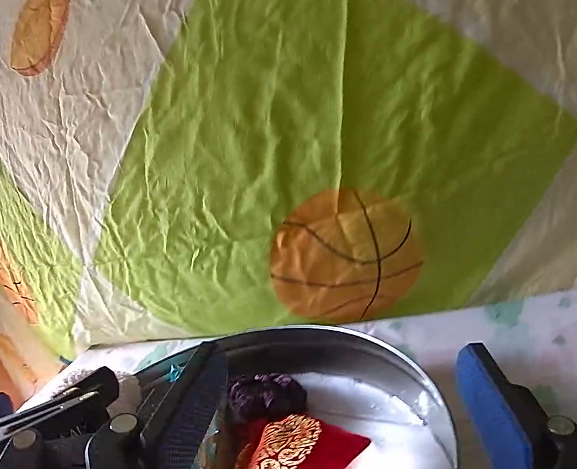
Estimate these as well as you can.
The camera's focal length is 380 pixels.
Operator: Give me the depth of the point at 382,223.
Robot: 32.0 centimetres.
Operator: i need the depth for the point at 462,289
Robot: 34.3 centimetres.
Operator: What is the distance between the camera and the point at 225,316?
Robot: 40.6 centimetres.
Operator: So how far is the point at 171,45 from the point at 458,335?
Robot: 38.4 centimetres.
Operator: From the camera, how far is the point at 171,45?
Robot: 31.3 centimetres.
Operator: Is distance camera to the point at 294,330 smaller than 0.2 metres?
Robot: No.
